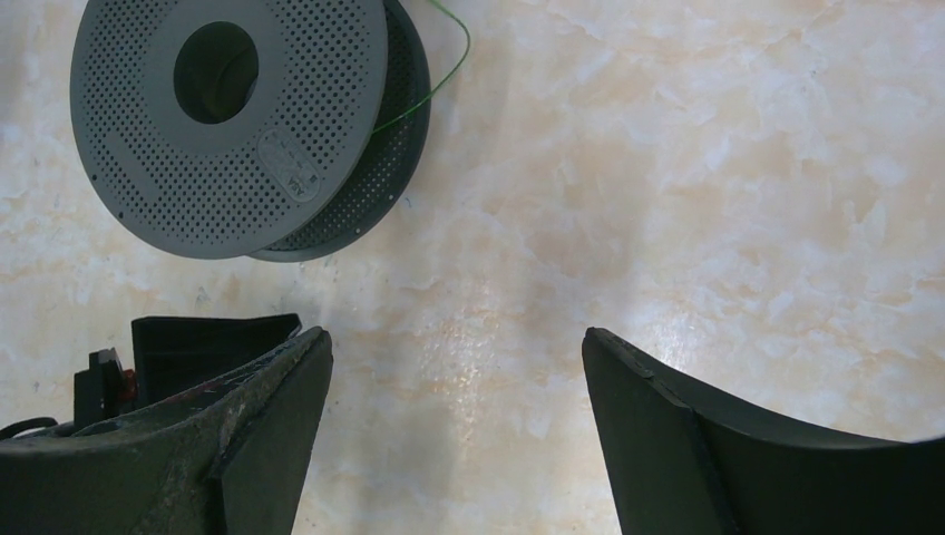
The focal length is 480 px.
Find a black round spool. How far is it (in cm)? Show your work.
Location: (227, 91)
Endpoints: (74, 130), (425, 130)
Span in the image = 425 - 74 = 351 px
Real span ~ 20.3 cm
Distance from the camera = focal length * real span / span in the image = 480 * 20.3 / 351 = 27.8 cm
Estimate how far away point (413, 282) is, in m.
0.295
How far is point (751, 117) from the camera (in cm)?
24.9
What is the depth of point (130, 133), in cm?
26.7
